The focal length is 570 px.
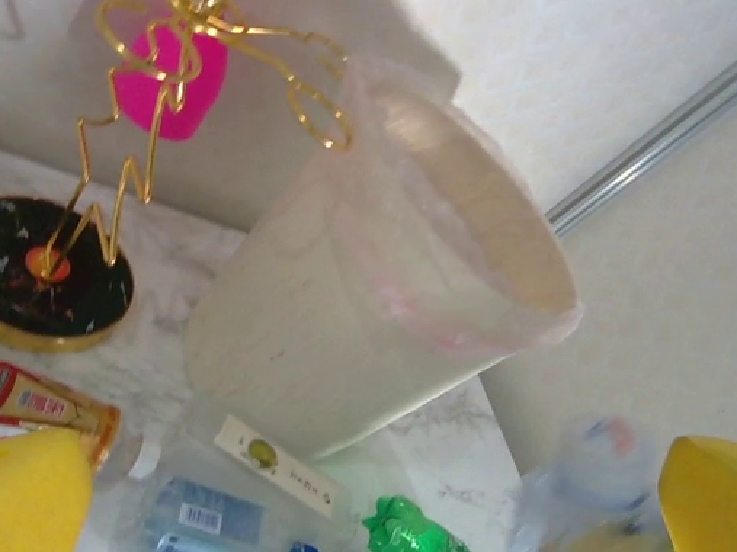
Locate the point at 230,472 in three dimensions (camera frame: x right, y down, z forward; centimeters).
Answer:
(-11.0, 15.7, 44.9)

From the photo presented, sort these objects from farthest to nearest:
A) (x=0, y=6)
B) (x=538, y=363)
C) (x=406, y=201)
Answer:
(x=538, y=363)
(x=0, y=6)
(x=406, y=201)

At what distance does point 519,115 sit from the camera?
2.426 feet

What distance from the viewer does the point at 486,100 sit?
2.312 ft

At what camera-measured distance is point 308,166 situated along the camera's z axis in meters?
0.445

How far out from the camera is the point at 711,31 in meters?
0.714

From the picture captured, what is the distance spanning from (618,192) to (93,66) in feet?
2.432

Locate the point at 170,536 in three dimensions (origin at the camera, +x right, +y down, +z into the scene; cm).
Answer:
(-13.5, 17.9, 38.4)

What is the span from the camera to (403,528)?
540 mm

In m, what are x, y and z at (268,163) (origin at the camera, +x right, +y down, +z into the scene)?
(-0.121, -0.136, 0.691)

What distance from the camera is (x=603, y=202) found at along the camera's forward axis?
2.943ft

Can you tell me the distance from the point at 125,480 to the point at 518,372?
26.28 inches

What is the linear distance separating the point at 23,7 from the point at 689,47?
748 millimetres

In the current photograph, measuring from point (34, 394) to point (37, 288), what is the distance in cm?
12.6

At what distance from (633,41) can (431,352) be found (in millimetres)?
516

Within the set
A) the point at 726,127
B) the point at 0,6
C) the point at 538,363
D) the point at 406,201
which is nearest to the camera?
the point at 406,201

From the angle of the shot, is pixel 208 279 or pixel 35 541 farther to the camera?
pixel 208 279

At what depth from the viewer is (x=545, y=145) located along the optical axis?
2.641ft

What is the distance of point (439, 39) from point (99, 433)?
0.502 m

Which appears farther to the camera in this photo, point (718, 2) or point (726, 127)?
point (726, 127)

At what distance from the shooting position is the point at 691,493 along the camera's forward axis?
8.6 centimetres

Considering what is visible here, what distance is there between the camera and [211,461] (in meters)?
0.446
